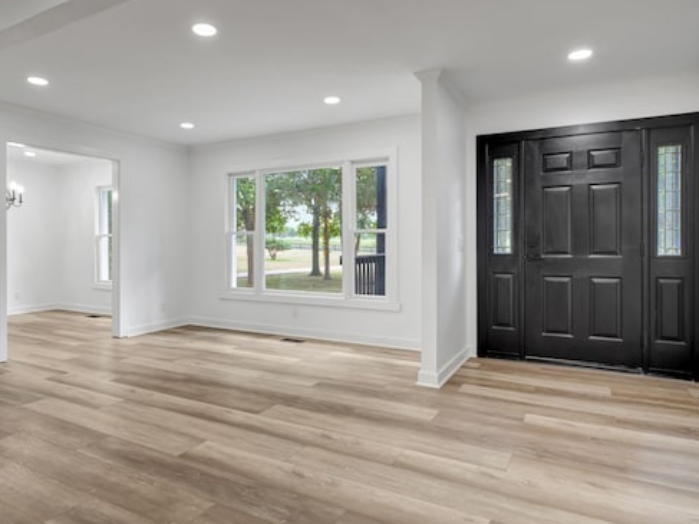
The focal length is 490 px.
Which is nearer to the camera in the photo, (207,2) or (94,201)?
(207,2)

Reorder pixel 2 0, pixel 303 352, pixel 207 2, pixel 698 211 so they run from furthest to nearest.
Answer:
pixel 303 352 > pixel 698 211 > pixel 207 2 > pixel 2 0

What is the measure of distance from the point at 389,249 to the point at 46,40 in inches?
144

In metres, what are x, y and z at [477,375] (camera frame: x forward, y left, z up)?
(4.31, -1.10, -0.98)

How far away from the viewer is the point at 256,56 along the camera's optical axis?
3.52m

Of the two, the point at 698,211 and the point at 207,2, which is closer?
the point at 207,2

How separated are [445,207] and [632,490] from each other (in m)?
2.40

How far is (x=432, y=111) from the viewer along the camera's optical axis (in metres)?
3.88

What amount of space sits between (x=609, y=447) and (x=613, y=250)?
2173 millimetres

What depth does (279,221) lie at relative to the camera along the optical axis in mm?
6325

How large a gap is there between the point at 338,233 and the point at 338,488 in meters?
3.81

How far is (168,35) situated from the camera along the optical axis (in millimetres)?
3099

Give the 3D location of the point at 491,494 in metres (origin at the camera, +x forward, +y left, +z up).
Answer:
(2.30, -0.65, -1.06)

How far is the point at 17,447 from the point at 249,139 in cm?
456

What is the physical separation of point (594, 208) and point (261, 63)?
320cm

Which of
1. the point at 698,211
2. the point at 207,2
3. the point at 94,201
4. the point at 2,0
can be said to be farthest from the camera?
the point at 94,201

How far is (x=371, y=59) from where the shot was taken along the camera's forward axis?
363 cm

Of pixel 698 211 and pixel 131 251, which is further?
pixel 131 251

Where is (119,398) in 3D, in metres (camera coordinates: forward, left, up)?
(3.58, 1.71, -1.01)

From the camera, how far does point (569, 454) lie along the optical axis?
108 inches

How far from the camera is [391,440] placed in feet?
9.50

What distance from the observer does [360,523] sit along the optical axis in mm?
2041

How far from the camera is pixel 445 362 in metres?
4.24
